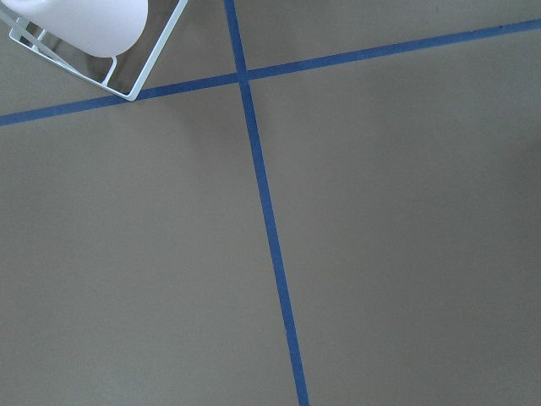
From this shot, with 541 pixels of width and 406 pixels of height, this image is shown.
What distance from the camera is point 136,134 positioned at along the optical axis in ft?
1.274

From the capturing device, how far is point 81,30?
0.266 m

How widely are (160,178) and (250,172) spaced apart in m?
0.089

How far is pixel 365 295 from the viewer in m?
0.386

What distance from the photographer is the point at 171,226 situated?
0.386m

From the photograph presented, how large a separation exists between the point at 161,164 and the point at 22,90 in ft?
0.513

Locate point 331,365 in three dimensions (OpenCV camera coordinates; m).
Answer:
(0.059, 0.157, 0.384)

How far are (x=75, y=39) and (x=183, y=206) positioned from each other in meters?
0.170

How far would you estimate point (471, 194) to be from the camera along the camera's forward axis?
390 mm

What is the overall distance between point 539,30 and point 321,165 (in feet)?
0.860

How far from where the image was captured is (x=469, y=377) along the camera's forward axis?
38.5 cm

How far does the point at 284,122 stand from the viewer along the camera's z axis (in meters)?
0.390

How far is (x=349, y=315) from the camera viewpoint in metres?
0.385

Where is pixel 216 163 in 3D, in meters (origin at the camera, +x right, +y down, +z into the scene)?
(-0.053, -0.041, 0.388)

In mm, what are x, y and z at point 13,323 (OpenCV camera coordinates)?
(-251, 115, 381)

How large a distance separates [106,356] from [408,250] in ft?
1.024

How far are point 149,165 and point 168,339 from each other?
171 millimetres

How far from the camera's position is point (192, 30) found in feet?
1.286
